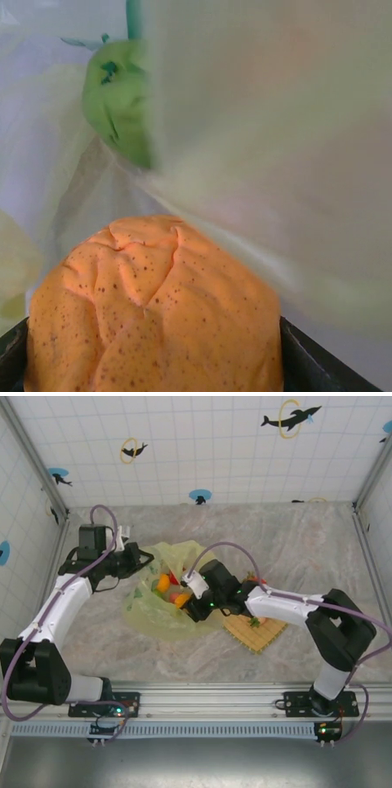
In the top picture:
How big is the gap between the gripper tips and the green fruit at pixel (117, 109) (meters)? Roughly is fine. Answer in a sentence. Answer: The green fruit at pixel (117, 109) is located 0.11 m from the end effector's fingertips.
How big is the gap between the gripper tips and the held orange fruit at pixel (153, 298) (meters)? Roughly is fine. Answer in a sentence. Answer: The held orange fruit at pixel (153, 298) is located 0.02 m from the end effector's fingertips.
